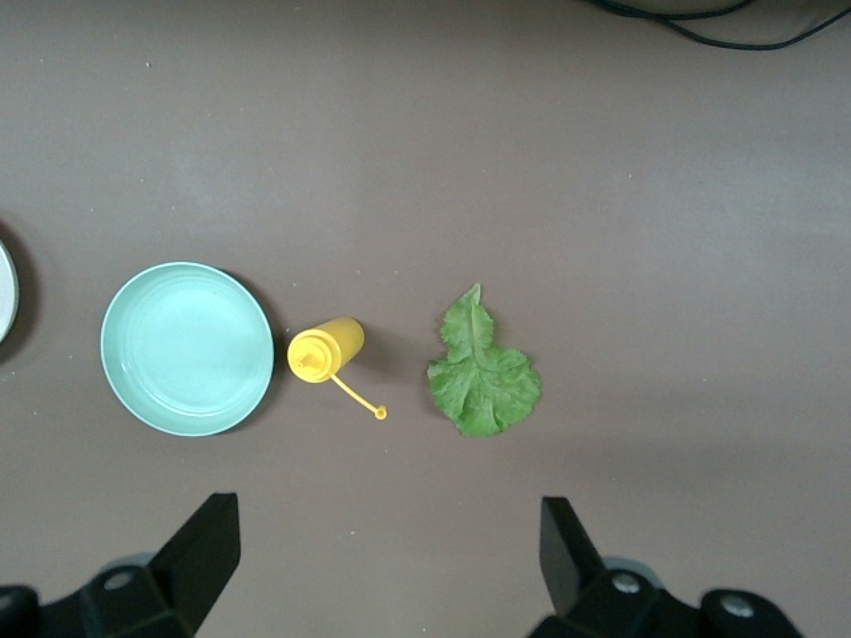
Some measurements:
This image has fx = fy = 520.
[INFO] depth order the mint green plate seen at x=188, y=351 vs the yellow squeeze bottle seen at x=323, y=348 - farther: mint green plate
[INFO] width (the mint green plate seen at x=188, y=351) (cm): 19.8
